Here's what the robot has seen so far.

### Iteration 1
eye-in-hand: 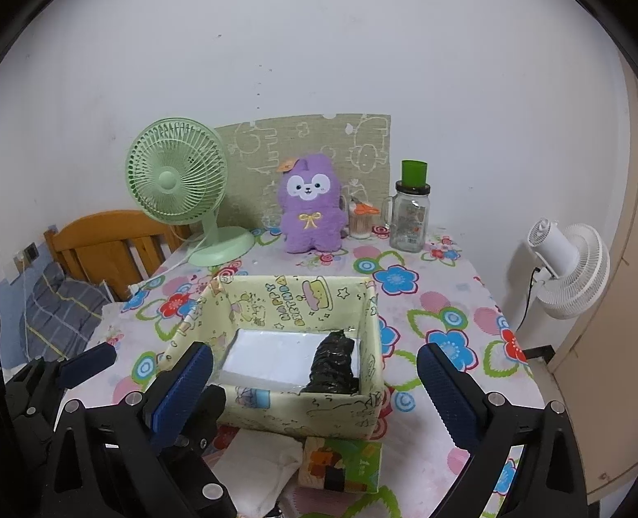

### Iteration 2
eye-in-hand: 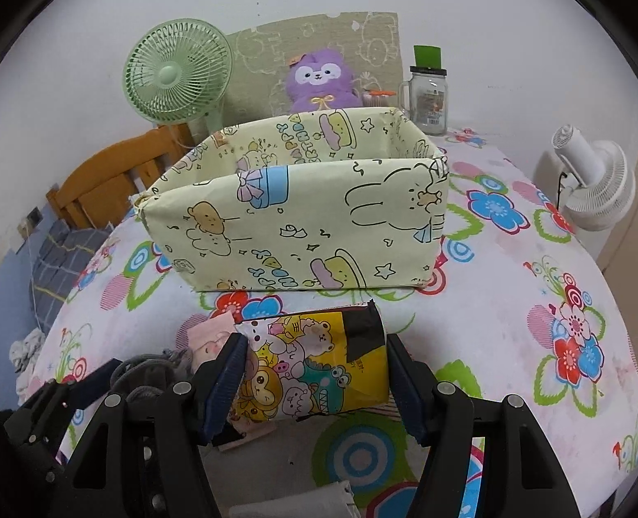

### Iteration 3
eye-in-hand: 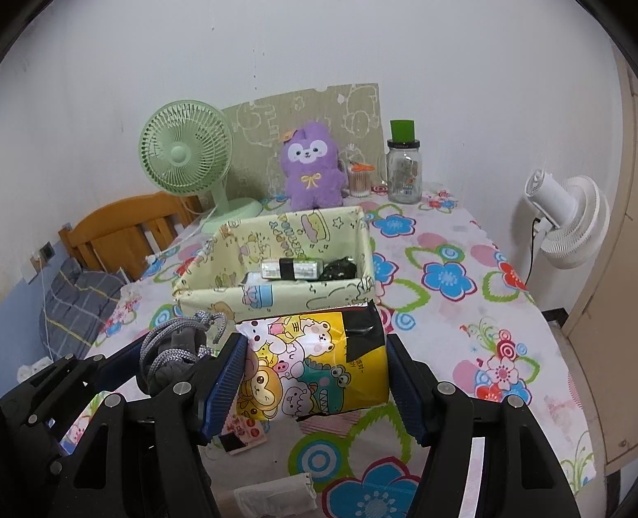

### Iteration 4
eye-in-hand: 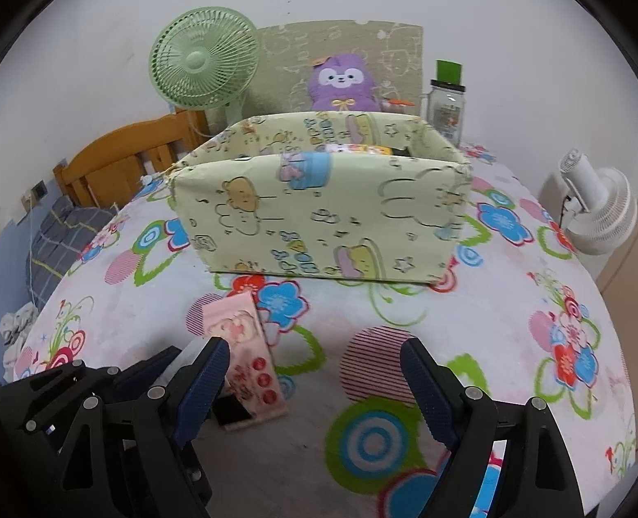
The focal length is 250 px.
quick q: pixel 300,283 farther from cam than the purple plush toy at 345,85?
no
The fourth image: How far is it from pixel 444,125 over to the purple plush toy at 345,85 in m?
0.209
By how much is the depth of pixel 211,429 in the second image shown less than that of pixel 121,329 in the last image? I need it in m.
0.104
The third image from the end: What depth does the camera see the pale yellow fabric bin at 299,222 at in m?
0.135
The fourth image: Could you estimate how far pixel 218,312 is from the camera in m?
0.165
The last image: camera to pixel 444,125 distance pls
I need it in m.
0.400
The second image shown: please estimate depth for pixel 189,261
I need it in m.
0.164
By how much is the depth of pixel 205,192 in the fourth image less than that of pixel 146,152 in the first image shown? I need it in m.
0.205
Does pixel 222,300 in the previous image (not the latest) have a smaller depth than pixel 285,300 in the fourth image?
no
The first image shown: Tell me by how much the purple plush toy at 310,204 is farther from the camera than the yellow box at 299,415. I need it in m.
0.331
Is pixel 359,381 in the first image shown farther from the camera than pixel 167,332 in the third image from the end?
yes
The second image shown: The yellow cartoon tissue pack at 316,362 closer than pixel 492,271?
yes
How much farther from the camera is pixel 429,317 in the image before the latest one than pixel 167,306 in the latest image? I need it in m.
0.088
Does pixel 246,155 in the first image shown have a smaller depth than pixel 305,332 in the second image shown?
no
